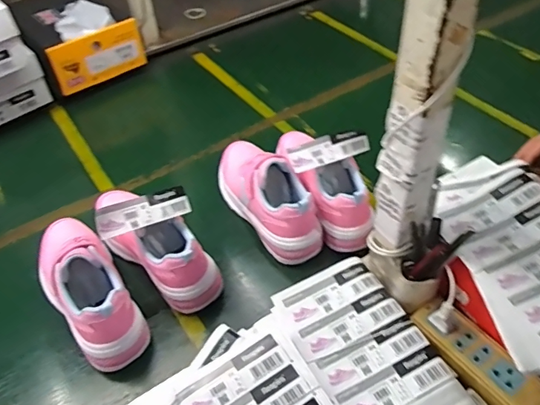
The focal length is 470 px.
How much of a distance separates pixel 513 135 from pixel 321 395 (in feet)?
2.134

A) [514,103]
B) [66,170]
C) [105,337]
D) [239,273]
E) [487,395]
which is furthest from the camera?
[514,103]

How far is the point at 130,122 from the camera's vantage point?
1.084 m

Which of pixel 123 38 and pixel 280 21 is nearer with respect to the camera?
pixel 123 38

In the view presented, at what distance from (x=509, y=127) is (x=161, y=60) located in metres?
0.771

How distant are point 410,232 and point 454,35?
249 mm

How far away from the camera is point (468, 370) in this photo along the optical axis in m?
0.518

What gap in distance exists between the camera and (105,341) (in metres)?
0.572

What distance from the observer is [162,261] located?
600 millimetres

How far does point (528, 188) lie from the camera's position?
0.566 m

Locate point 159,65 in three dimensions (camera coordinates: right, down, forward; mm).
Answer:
(-259, -322, 1098)

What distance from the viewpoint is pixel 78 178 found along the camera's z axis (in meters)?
1.022

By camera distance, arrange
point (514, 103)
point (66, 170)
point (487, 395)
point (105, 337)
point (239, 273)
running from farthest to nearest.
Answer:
1. point (514, 103)
2. point (66, 170)
3. point (239, 273)
4. point (105, 337)
5. point (487, 395)

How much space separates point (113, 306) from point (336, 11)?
3.850 feet

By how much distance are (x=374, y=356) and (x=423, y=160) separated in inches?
9.02

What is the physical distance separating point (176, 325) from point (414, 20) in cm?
47.5

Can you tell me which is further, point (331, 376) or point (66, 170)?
point (66, 170)

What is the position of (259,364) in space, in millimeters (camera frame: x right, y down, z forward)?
(-11, 180, 519)

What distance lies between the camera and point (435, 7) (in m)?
0.363

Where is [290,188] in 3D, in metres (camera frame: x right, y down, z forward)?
(0.031, -0.022, 0.712)

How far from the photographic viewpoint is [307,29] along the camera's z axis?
47.20 inches

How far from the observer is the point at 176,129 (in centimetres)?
108.7
